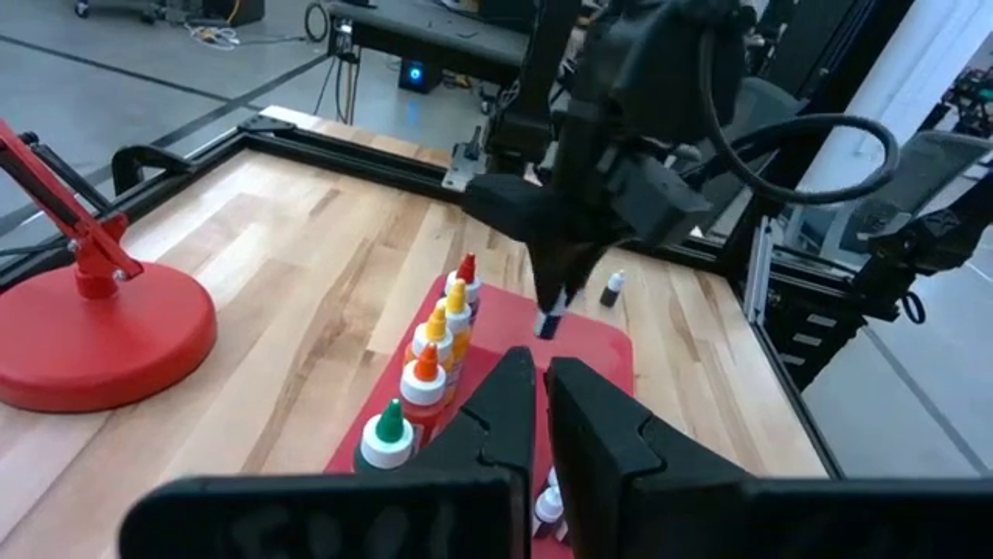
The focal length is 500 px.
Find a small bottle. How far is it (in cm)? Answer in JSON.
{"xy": [384, 451], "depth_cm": 26.4}
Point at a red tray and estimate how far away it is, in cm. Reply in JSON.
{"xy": [501, 326], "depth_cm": 52.0}
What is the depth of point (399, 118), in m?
3.17
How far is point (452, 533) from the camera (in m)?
0.04
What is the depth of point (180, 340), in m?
0.37
